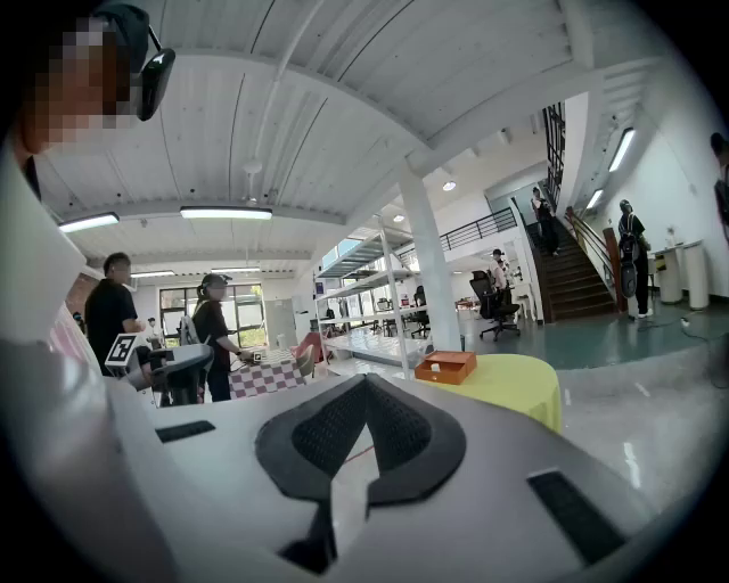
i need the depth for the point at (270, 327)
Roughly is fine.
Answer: around 17 feet
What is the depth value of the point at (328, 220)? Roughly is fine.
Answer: around 10 feet
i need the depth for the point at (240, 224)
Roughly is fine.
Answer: around 9 feet
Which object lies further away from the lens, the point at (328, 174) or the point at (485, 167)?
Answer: the point at (485, 167)
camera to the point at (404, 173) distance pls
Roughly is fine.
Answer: around 7 feet
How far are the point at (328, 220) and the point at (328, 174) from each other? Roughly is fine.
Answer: around 3 feet
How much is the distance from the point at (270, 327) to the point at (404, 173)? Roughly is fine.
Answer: around 19 feet
